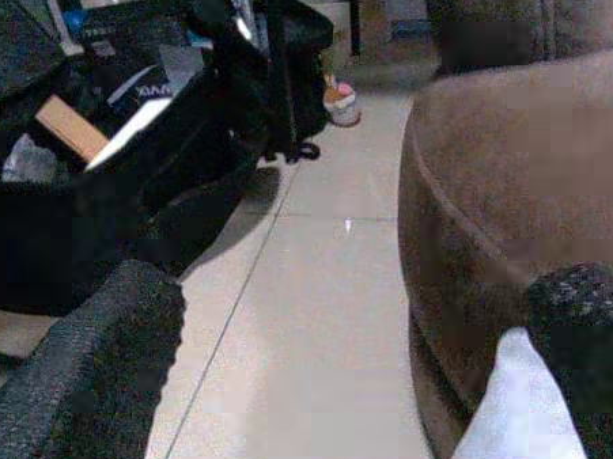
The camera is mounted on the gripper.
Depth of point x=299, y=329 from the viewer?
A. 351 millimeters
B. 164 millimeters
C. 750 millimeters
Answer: C
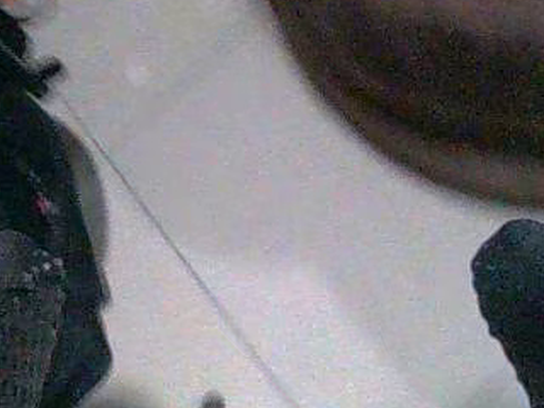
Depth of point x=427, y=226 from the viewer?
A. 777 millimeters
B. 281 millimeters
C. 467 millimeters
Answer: A
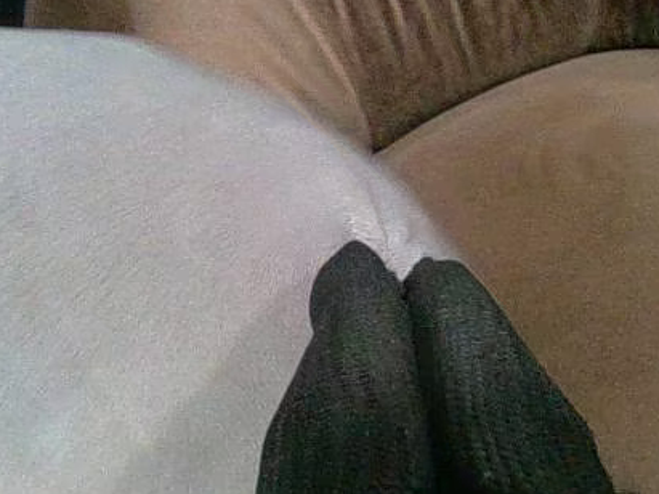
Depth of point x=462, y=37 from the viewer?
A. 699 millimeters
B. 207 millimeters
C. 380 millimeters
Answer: A
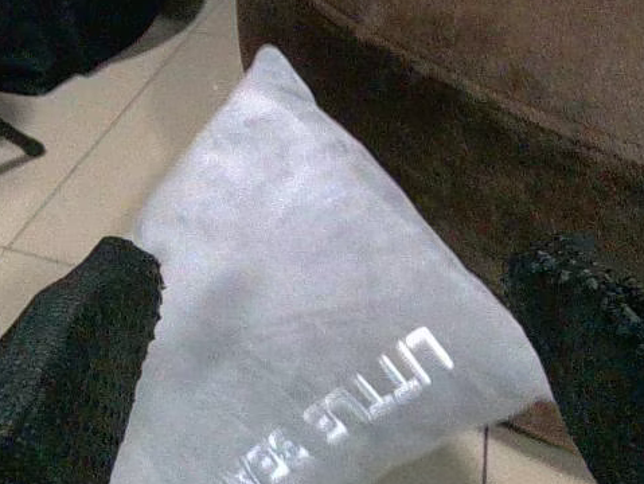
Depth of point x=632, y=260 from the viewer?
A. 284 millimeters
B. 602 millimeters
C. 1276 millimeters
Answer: A
